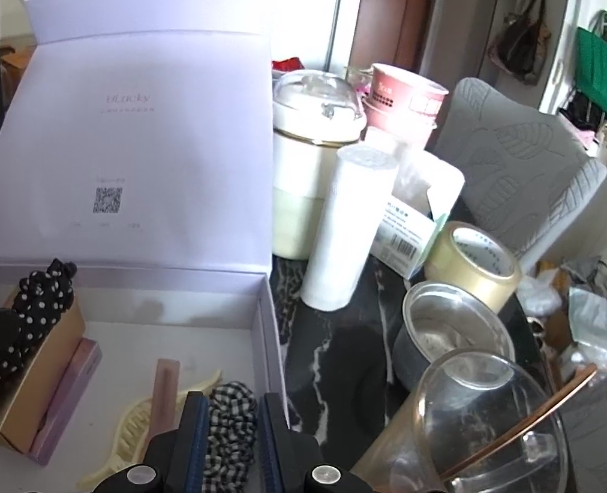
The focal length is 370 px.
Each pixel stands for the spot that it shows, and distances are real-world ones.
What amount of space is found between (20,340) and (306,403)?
0.182 metres

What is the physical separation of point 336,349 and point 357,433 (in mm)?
71

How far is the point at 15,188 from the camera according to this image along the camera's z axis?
0.680ft

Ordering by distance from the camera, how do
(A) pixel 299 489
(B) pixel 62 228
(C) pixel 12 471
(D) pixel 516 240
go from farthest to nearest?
(D) pixel 516 240
(B) pixel 62 228
(C) pixel 12 471
(A) pixel 299 489

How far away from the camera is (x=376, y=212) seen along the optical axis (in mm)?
260

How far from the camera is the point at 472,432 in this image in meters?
0.153

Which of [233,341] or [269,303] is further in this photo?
[233,341]

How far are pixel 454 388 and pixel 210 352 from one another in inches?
6.52

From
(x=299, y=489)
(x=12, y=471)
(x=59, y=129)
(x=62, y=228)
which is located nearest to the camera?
(x=299, y=489)

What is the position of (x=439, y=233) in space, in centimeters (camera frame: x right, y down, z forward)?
(14.1, -1.7, 36.6)

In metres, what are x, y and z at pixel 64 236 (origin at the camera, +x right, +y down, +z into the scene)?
(-0.156, -0.012, 0.208)

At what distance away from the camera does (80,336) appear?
0.203 meters

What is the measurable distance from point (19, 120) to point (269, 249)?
23.0cm

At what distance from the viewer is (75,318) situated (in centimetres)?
19.6

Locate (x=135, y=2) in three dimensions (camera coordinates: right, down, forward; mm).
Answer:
(-129, -222, 248)

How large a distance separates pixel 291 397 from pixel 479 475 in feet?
0.443

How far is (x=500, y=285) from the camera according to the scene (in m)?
0.327

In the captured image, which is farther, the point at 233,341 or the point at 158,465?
the point at 233,341

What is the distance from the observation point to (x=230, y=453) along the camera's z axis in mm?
167

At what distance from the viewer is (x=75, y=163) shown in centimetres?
22.4

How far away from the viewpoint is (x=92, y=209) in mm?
218

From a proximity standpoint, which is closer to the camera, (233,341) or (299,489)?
(299,489)

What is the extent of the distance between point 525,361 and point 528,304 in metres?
1.426
